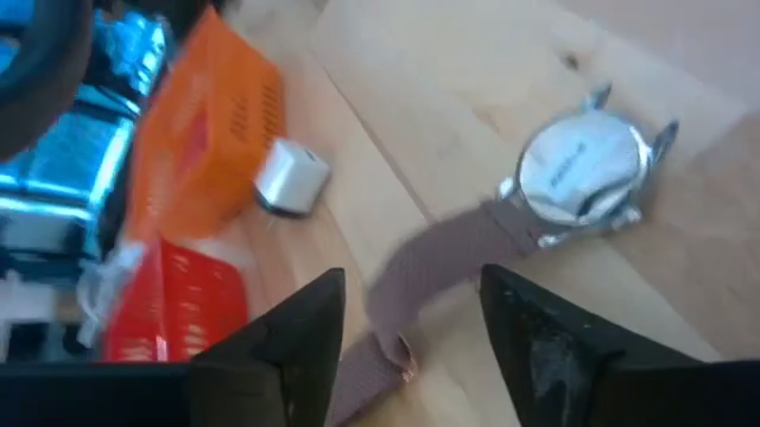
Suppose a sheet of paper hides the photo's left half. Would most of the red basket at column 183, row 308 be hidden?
yes

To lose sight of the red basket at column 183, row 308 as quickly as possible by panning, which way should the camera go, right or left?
right

